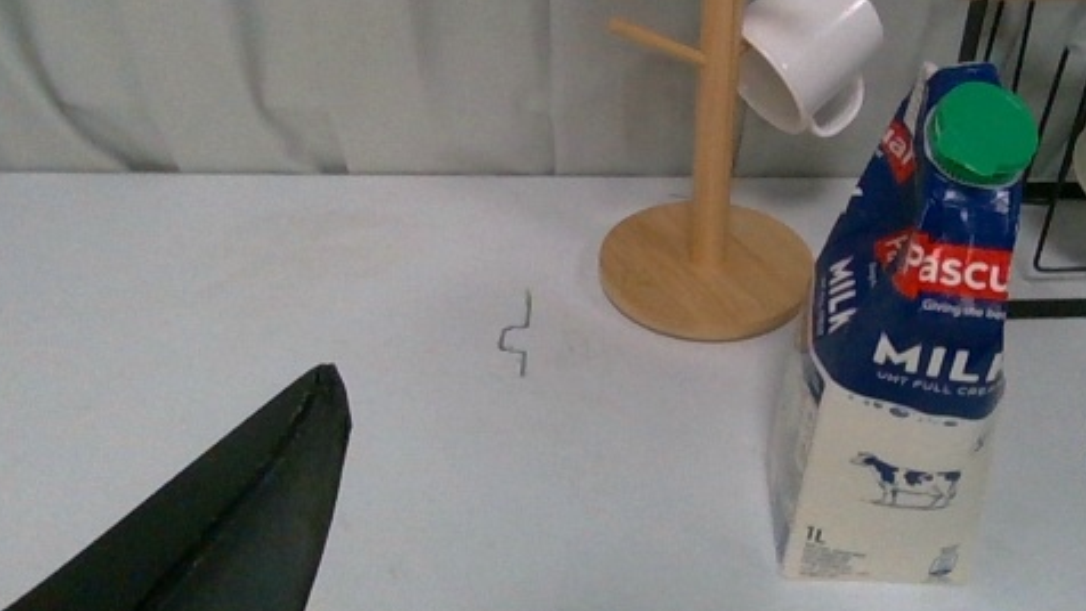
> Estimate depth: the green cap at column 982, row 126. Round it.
approx. 28 cm
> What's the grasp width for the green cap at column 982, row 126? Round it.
approx. 3 cm
